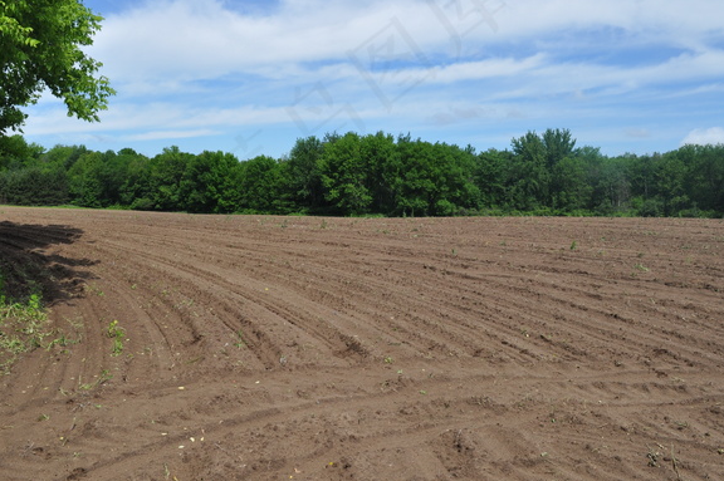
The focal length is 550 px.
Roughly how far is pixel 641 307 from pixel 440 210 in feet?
130

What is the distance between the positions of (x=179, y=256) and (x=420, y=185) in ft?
116

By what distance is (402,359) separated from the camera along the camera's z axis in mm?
6986

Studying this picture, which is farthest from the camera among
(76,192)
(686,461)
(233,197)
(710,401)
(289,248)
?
(76,192)

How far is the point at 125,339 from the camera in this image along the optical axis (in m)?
7.61

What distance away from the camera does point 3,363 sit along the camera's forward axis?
6512 millimetres

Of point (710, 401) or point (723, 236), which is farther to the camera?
point (723, 236)

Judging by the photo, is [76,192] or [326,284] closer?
[326,284]

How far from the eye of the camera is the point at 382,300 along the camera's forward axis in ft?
32.0

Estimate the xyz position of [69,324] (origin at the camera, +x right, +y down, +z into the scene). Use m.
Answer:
(-4.38, 1.26, 8.19)

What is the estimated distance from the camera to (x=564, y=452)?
475 cm

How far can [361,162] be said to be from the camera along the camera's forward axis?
48.5 metres

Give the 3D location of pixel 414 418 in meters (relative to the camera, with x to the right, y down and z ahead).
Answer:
(0.50, 1.73, 5.37)

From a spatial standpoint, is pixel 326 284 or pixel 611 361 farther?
pixel 326 284

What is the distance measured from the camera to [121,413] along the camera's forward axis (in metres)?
5.32

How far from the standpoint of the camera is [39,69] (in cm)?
977

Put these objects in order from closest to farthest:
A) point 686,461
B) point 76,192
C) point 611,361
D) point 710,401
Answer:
point 686,461 → point 710,401 → point 611,361 → point 76,192

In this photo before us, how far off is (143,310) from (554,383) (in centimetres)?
646

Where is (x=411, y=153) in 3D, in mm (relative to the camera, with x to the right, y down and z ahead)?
(4398, -7708, 48619)

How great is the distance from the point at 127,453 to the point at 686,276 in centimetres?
1080

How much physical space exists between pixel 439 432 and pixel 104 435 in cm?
300

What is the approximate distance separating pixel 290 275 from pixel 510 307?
4.76m

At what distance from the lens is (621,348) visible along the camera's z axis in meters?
7.48
